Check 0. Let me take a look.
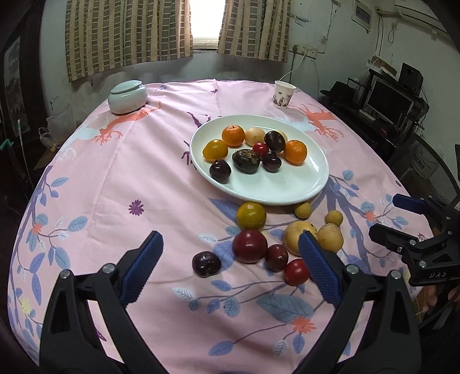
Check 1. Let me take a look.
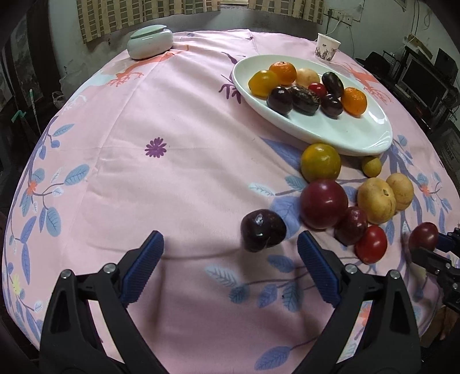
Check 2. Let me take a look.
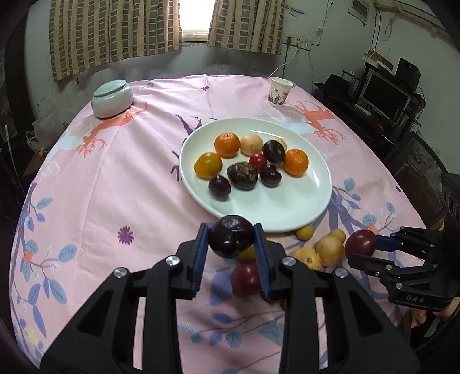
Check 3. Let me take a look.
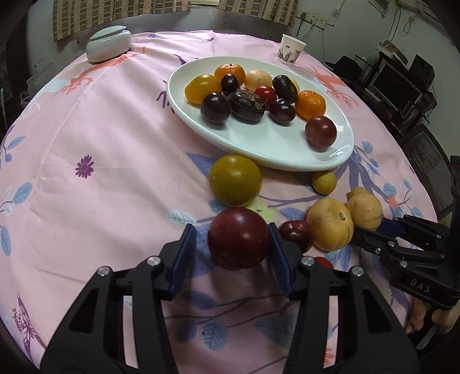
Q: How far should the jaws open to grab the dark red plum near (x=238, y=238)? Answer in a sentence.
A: The width across the dark red plum near (x=238, y=238) works out to 3.8 cm.
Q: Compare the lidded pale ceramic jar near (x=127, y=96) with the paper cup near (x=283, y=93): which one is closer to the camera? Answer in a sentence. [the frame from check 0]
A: Of the lidded pale ceramic jar near (x=127, y=96) and the paper cup near (x=283, y=93), the lower depth value goes to the lidded pale ceramic jar.
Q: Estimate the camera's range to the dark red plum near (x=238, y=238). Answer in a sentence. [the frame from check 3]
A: The distance from the camera to the dark red plum near (x=238, y=238) is 9.6 cm.
